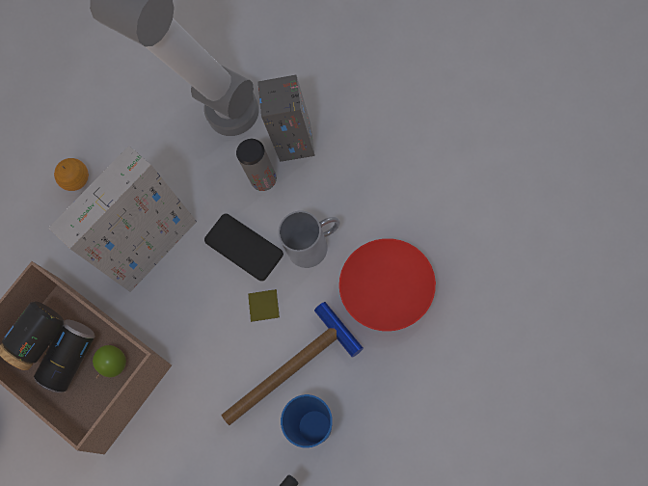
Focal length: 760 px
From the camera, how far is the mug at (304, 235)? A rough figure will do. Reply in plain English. It's about 5 ft away.
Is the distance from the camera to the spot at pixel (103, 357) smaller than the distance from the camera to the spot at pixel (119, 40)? Yes.
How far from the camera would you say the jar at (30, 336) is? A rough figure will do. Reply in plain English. Its depth is about 4 ft.
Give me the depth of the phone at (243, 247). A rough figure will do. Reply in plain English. Somewhere near 5 ft.
